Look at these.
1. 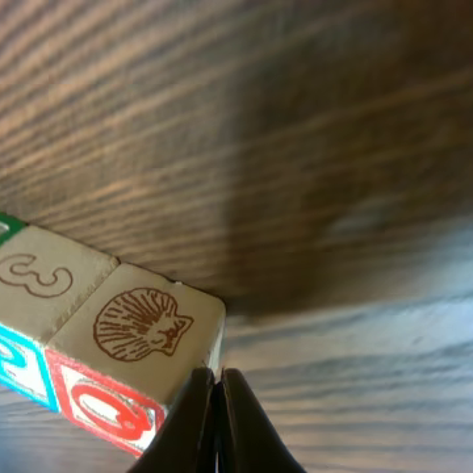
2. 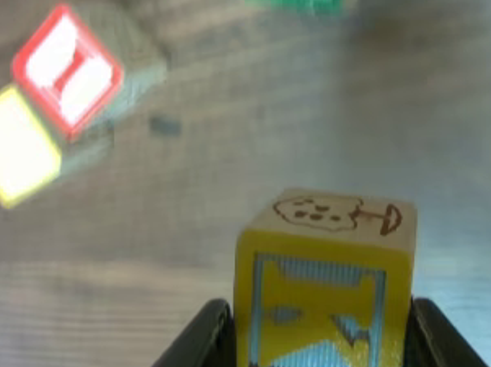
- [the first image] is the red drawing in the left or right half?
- Left
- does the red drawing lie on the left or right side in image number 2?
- Left
